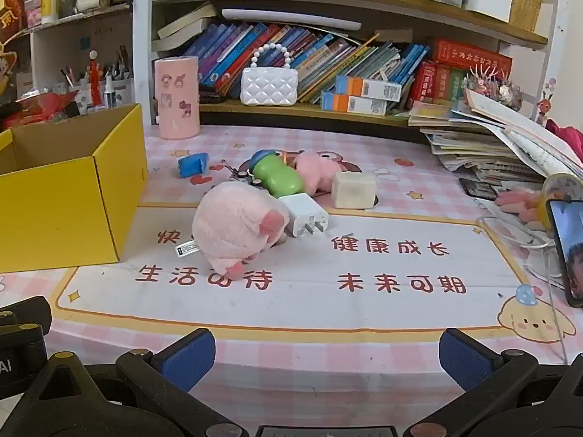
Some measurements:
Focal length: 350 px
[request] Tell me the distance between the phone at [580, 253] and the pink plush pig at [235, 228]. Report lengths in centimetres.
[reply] 40.3 centimetres
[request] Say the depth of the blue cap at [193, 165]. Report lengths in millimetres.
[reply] 478 millimetres
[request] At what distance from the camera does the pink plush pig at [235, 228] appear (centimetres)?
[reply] 28.3 centimetres
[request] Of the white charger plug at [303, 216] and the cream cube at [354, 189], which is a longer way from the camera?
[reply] the cream cube
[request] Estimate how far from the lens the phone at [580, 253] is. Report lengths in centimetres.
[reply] 35.3 centimetres
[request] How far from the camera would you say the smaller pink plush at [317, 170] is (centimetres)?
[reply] 44.9 centimetres
